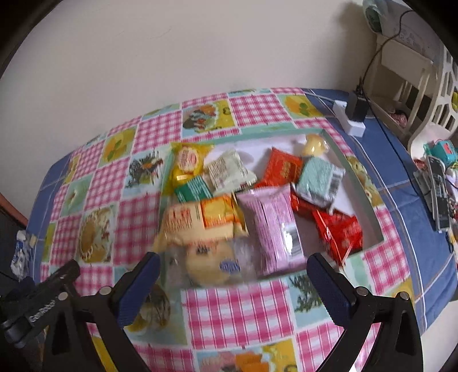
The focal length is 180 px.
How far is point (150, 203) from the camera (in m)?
0.270
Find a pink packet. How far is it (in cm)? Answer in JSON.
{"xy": [275, 223], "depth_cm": 17.9}
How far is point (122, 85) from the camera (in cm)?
33.3
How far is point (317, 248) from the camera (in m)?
0.201
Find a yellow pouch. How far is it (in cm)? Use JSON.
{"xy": [187, 160], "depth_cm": 24.0}
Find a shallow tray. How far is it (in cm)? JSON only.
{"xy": [363, 195], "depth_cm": 20.4}
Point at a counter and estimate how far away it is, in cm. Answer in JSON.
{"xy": [238, 312], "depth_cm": 17.7}
